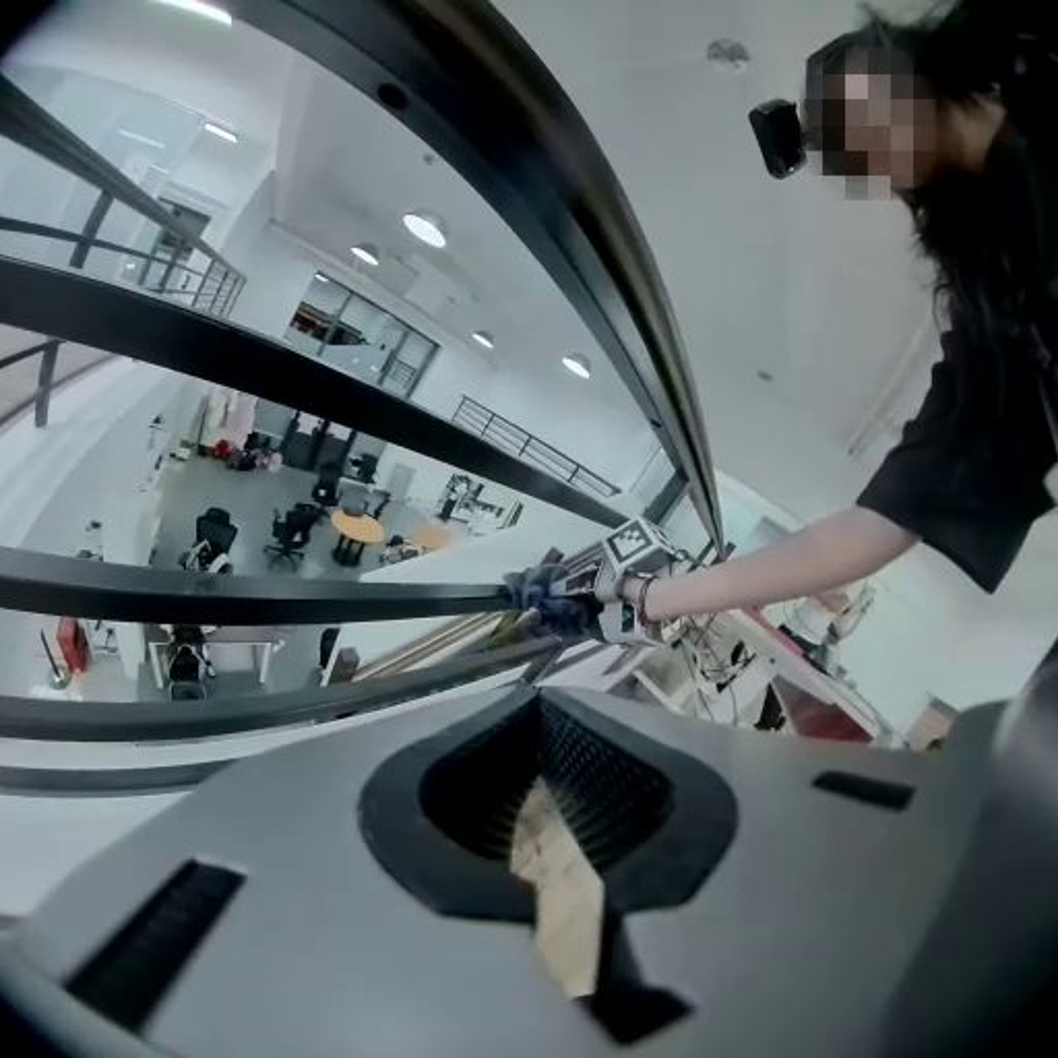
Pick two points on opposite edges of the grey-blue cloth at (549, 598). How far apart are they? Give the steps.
True span ≈ 13.7 cm
Endpoints: (526, 571), (579, 635)
Span in pixels = sqrt((579 - 526)^2 + (635 - 571)^2) = 83 px
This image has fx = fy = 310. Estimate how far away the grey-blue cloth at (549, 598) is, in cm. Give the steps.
Distance = focal length * true span / span in pixels = 310 * 13.7 / 83 = 51.2 cm
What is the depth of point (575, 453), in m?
6.708
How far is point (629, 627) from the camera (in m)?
0.394
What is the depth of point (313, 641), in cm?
361.3
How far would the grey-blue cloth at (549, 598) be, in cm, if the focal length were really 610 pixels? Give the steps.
Distance = focal length * true span / span in pixels = 610 * 13.7 / 83 = 100.7 cm
